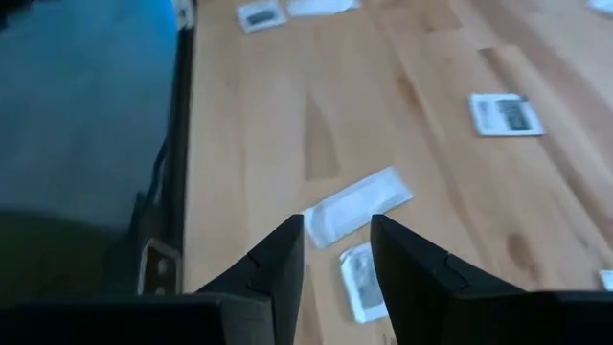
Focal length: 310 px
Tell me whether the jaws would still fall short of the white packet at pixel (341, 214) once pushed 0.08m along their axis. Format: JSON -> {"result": true}
